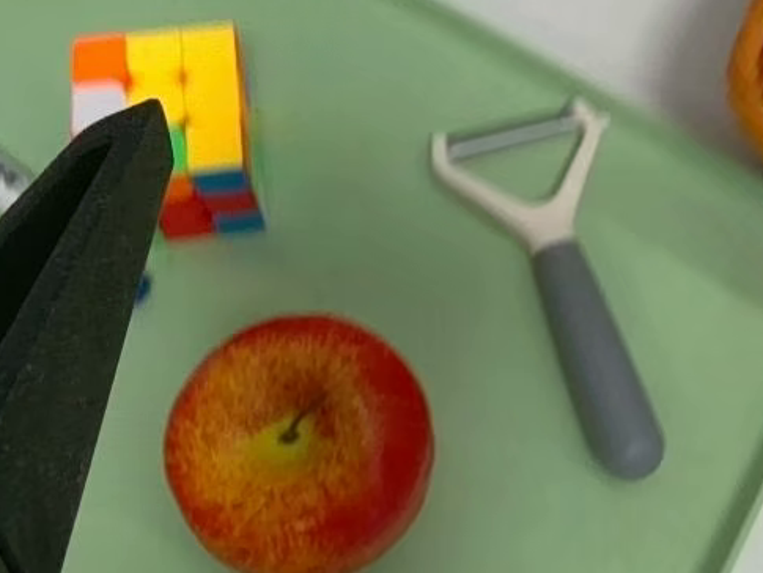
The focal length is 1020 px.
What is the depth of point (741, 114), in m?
0.32
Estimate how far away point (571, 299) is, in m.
0.36
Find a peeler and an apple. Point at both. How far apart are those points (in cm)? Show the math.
Peeler: pixel (609, 395), depth ≈ 34.4 cm
Apple: pixel (302, 416), depth ≈ 28.7 cm
Difference across the image ≈ 9.4 cm
Depth difference = 34.4 − 28.7 = 5.7 cm
Straight-line distance = √(difference across the image² + depth difference²) = √(9.4² + 5.7²) = 11.0 cm
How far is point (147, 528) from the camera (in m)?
0.34
